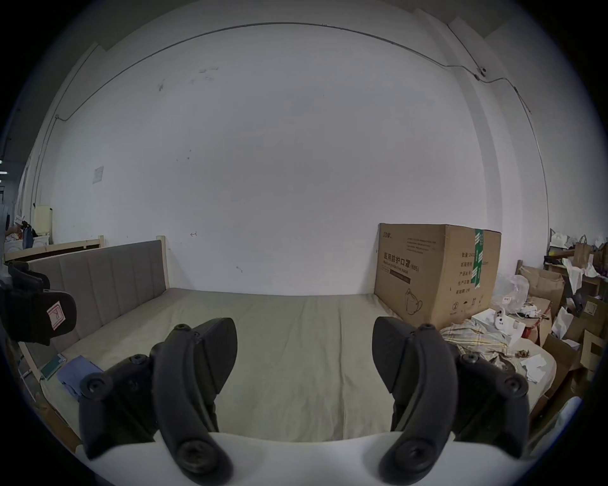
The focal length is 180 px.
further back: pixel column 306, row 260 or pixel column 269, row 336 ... pixel column 306, row 260
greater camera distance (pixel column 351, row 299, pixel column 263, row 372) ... pixel column 351, row 299
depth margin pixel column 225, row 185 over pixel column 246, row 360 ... 55cm
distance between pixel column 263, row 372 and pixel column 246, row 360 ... 8cm
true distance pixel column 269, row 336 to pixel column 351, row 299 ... 61cm
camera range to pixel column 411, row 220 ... 115cm
